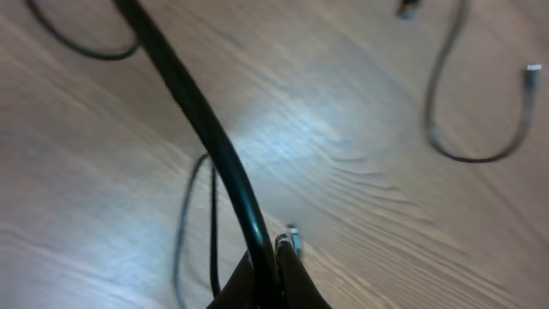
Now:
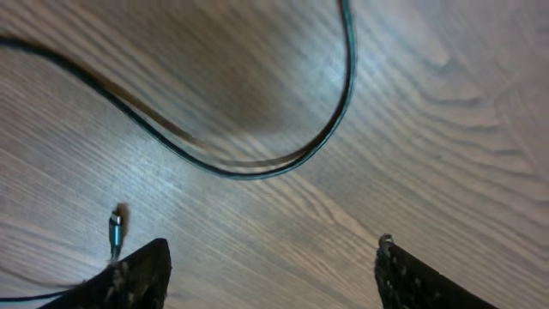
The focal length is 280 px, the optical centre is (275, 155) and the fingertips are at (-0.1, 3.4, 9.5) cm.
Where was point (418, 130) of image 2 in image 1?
[332, 177]
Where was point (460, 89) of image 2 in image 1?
[351, 153]
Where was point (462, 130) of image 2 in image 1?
[359, 176]
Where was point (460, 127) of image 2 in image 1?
[357, 174]
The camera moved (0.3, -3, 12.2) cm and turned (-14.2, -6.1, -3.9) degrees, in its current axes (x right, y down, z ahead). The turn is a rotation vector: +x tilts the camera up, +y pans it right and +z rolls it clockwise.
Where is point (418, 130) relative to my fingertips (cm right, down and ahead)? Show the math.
Match in image 1: (332, 177)
Lens distortion: small
With the camera's turn undone = (332, 177) rotated by (14.2, 6.1, 3.9) degrees = (365, 112)
Disparity in x = 365 - 418 = -53 px
Pixels from centre = 365 - 275 = 90 px
Depth = (focal length * move right - pixels from centre * move ahead) / disparity = (280 * 0.3 - 90 * 12.2) / (-53) = (84 - 1098) / (-53) = -1014 / (-53) = 19.1 cm
Right of the camera = (x - centre x) * depth / focal length = (418 - 275) * 19.1 / 280 = 9.8 cm
Down from the camera = (y - centre y) * depth / focal length = (130 - 155) * 19.1 / 280 = -1.7 cm
Offset = (right, down, depth) - fingertips = (9.8, -1.7, 19.1) - (-0.1, 3.4, 9.5) = (9.9, -5.1, 9.6) cm
Between the fingers? no
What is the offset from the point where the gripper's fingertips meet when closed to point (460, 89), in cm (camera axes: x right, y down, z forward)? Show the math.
Match in image 1: (351, 153)
Lens distortion: small
With the camera's turn undone = (351, 153) rotated by (14.2, 6.1, 3.9) degrees = (390, 87)
Disparity in x = 390 - 460 = -70 px
Pixels from centre = 390 - 275 = 115 px
Depth = (focal length * move right - pixels from centre * move ahead) / disparity = (280 * 0.3 - 115 * 12.2) / (-70) = (84 - 1403) / (-70) = -1319 / (-70) = 18.8 cm
Right of the camera = (x - centre x) * depth / focal length = (460 - 275) * 18.8 / 280 = 12.4 cm
Down from the camera = (y - centre y) * depth / focal length = (89 - 155) * 18.8 / 280 = -4.4 cm
Offset = (right, down, depth) - fingertips = (12.4, -4.4, 18.8) - (-0.1, 3.4, 9.5) = (12.5, -7.8, 9.3) cm
Between the fingers? no
